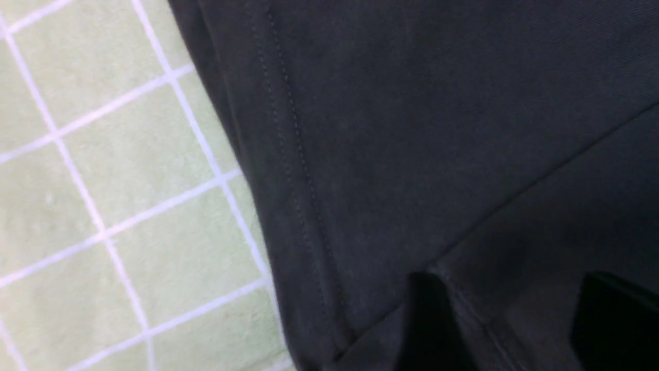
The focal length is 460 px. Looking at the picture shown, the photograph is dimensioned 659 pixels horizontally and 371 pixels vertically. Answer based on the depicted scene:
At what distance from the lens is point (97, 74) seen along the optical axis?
0.538ft

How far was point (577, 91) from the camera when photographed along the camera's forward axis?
6.13 inches

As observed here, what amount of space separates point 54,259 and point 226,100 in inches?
3.37

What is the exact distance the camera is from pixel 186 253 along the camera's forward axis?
16.8 centimetres

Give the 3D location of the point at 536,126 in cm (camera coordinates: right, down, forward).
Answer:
(6.9, -2.2, 15.7)

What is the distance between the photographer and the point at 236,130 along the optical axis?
0.163m

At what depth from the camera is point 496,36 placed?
155 millimetres

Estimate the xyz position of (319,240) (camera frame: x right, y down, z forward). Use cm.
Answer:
(-0.4, 1.7, 16.4)

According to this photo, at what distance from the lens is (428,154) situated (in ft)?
0.525

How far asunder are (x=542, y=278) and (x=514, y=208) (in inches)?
1.05

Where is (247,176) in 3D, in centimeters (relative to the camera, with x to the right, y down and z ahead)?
(-3.0, -0.5, 16.4)

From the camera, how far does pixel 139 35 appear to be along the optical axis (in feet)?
0.532

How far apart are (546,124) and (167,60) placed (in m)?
0.131

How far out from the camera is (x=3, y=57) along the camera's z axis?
0.537ft

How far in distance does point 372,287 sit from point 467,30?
3.65 inches

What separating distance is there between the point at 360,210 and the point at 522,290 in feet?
0.204

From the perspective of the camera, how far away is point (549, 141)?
6.19 inches
